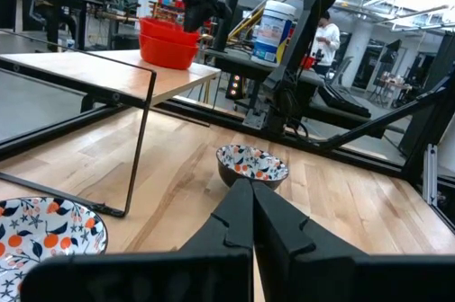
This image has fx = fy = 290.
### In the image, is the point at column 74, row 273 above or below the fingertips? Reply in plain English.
The point at column 74, row 273 appears below the fingertips in the image.

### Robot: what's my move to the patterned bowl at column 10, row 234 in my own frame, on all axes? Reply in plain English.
Shift 23.5 cm to the left, 13.5 cm down and 15.0 cm forward.

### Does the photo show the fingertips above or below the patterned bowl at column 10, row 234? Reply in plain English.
In the photo, the fingertips are above the patterned bowl at column 10, row 234.

